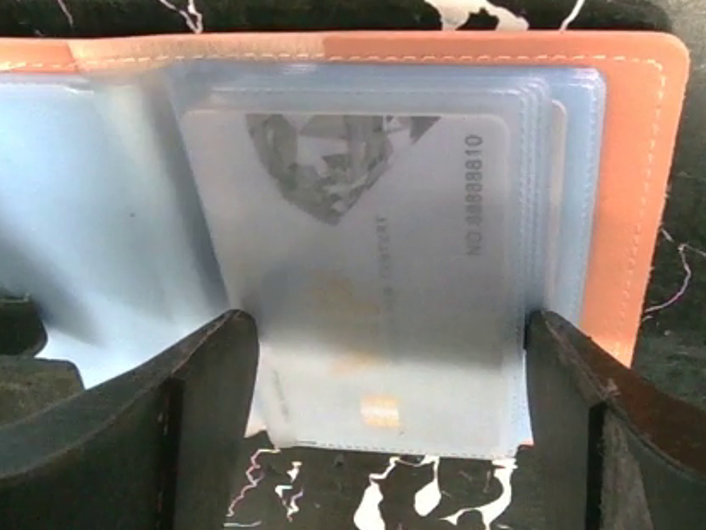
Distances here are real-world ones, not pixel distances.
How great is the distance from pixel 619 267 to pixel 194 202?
83mm

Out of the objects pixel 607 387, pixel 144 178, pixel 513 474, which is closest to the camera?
pixel 607 387

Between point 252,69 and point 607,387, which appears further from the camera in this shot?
point 252,69

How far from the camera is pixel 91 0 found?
0.133 meters

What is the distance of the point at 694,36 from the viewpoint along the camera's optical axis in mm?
115

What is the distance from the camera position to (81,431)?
87 mm

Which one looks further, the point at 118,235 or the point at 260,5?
the point at 118,235

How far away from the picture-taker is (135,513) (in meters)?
0.088

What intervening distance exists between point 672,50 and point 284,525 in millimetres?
172

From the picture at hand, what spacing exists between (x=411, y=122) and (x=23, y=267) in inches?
3.76

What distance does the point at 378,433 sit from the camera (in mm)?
173

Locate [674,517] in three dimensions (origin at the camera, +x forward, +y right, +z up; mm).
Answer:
(60, 27, -21)

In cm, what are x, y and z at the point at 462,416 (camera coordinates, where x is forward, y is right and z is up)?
(16.5, 2.5, -3.4)

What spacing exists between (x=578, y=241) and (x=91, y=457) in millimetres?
91

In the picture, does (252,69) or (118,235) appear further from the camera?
(118,235)

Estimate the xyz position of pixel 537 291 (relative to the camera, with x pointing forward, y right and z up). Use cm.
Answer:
(14.1, 3.6, -0.5)

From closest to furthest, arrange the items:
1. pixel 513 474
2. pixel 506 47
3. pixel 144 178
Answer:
pixel 506 47 < pixel 144 178 < pixel 513 474

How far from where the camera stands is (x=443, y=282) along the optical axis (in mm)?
142

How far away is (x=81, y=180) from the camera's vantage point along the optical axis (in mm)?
148

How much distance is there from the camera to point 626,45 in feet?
0.376

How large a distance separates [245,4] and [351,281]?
0.054 meters

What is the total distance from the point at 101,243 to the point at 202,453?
0.061 m

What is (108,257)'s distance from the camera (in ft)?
0.521
